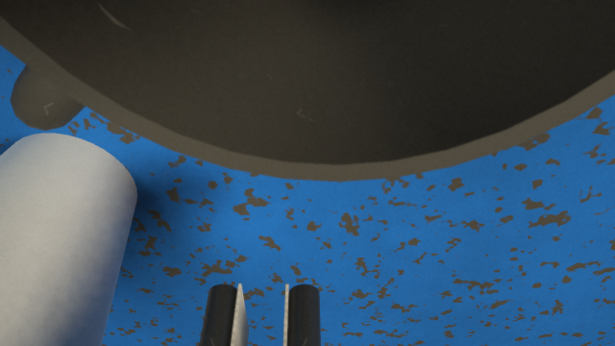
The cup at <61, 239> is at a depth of 14.2 centimetres.
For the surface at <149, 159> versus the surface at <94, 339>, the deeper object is the surface at <149, 159>.
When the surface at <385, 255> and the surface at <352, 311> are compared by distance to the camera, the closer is the surface at <385, 255>.
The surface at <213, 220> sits 20.6 centimetres from the camera.
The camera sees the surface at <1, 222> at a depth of 13.5 centimetres.
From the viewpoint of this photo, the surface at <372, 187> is 18.9 centimetres away.
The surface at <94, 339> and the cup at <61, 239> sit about 3.3 centimetres from each other.
